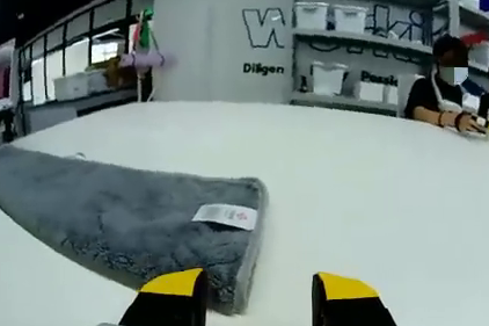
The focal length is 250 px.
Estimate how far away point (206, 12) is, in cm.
232.5
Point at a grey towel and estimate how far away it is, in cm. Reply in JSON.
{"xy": [117, 219], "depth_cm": 20.1}
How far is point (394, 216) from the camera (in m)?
0.227
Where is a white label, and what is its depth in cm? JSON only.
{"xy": [233, 215], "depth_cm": 21.2}
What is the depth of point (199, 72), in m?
2.566
